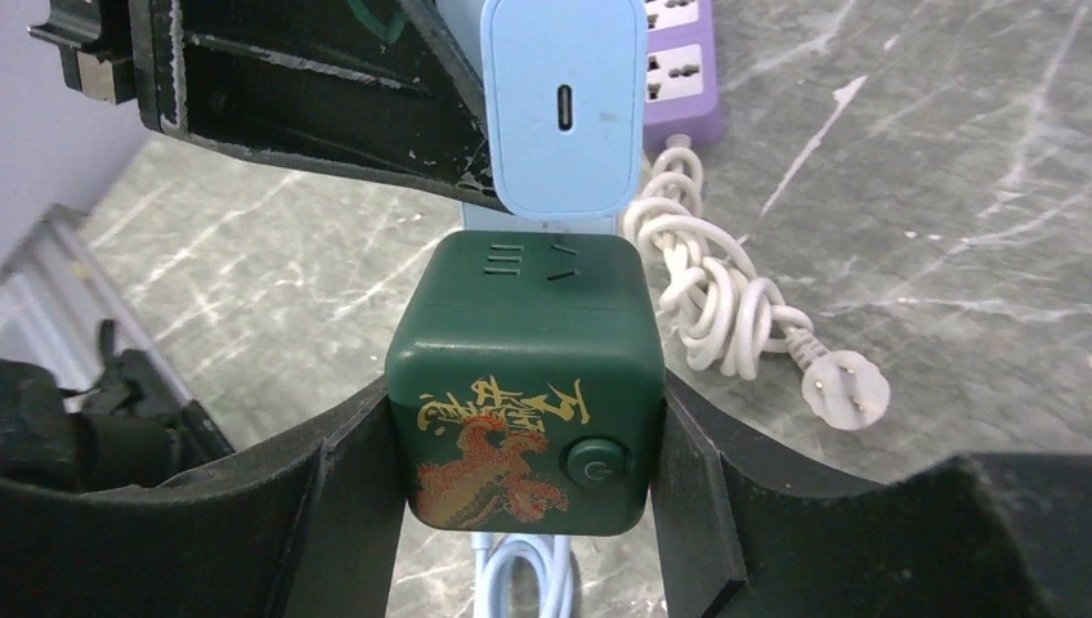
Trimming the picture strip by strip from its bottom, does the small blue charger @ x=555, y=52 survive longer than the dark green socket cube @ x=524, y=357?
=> Yes
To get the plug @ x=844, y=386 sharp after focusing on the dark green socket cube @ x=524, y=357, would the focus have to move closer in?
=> No
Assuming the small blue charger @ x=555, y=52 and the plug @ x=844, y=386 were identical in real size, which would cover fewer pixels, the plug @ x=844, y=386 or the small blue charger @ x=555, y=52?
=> The plug
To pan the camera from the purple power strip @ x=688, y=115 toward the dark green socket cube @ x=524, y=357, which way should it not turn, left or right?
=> Right
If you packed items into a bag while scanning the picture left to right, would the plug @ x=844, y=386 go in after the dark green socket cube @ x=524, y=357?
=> Yes
